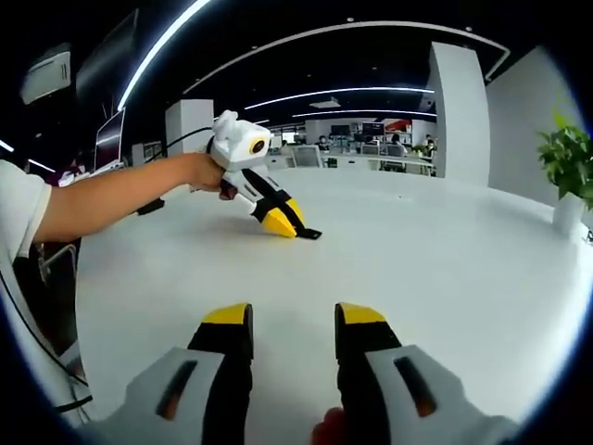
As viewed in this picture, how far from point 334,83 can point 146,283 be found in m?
4.885

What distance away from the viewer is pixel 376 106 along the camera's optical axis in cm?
431.6

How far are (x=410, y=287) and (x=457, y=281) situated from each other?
0.200ft

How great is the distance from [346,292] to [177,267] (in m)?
0.199

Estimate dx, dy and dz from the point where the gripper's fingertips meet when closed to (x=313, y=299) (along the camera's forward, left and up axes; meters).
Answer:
(0.031, -0.004, -0.012)

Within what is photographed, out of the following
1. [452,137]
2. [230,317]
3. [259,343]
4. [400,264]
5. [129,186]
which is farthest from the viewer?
[452,137]

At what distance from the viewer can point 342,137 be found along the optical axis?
458.4cm

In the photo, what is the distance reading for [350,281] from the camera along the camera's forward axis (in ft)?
0.584

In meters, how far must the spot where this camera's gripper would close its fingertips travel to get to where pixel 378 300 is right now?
0.065

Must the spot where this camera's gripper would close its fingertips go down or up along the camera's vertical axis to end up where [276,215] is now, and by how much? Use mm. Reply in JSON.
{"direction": "up", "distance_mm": 63}

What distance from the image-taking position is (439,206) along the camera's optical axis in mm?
371

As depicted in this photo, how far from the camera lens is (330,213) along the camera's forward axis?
35.6 centimetres

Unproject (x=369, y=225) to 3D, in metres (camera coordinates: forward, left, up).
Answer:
(0.297, -0.117, -0.007)

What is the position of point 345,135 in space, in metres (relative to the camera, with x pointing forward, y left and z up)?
(4.598, -1.265, 2.191)

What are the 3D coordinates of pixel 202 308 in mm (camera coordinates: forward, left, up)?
(148, 83, -78)

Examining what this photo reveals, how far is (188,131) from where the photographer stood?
3844 millimetres

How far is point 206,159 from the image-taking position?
0.280 m

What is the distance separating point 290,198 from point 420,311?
23.6 centimetres

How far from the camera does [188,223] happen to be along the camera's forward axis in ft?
1.160

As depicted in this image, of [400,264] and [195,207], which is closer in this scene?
[400,264]

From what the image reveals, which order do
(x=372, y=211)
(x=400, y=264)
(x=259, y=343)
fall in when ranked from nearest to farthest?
(x=259, y=343), (x=400, y=264), (x=372, y=211)

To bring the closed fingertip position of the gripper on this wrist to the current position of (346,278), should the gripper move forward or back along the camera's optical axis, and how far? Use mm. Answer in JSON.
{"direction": "forward", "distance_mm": 55}

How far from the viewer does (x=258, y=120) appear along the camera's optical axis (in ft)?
16.101

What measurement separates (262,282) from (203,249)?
0.119 m

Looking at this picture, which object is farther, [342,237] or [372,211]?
[372,211]

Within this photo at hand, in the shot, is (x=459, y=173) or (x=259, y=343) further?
(x=459, y=173)

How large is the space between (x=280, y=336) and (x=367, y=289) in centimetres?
8.9
